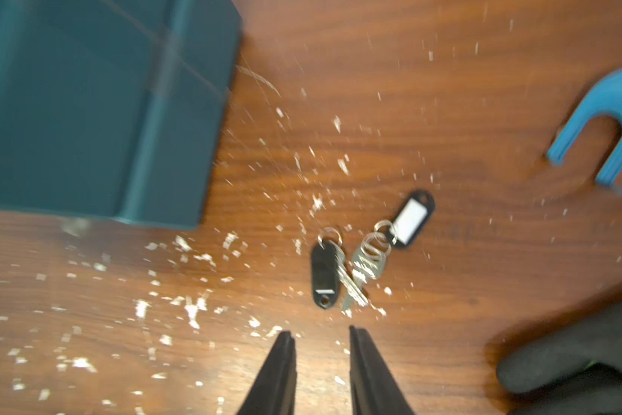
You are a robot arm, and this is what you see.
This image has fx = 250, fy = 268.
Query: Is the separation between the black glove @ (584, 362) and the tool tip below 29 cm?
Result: Yes
